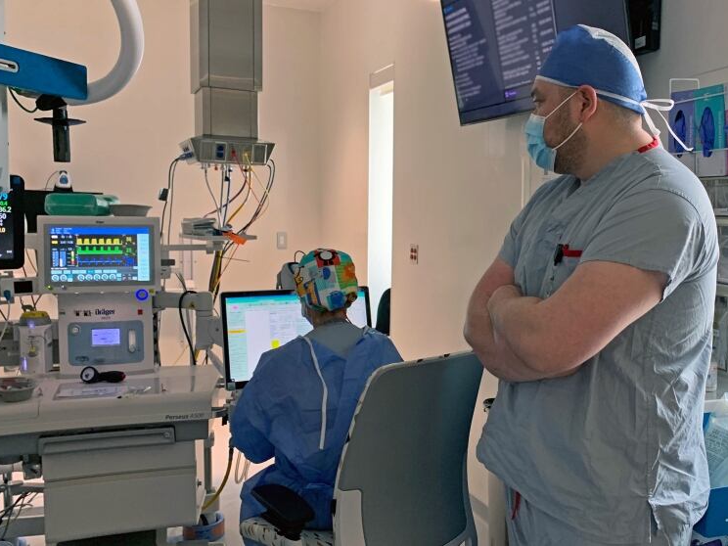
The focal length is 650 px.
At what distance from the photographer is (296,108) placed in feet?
15.7

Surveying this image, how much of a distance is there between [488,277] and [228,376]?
115 cm

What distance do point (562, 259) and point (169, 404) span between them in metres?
1.34

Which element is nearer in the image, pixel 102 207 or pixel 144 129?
pixel 102 207

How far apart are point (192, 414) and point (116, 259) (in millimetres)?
607

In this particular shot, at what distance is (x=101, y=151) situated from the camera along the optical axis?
423 cm

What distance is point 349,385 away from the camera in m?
1.56

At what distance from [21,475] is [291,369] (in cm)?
237

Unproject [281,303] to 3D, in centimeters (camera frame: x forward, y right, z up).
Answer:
(226, -29, -11)

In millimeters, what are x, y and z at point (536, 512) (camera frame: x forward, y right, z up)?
(1214, 325, -451)

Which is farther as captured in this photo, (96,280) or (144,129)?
(144,129)

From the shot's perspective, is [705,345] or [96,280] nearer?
[705,345]

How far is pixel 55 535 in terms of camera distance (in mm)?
1991

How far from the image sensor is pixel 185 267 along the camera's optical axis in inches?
173

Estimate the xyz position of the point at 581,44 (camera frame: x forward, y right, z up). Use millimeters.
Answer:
(1219, 412, 433)

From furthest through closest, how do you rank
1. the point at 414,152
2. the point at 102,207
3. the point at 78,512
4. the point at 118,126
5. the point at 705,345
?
the point at 118,126, the point at 414,152, the point at 102,207, the point at 78,512, the point at 705,345

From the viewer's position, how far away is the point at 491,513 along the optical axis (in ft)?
6.72

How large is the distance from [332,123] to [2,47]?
365cm

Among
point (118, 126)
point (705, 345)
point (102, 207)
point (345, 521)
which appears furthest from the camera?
point (118, 126)

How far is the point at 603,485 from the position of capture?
113 centimetres

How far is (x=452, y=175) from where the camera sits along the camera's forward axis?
120 inches

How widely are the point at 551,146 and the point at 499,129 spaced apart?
1.48 m

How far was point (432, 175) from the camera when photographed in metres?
3.23
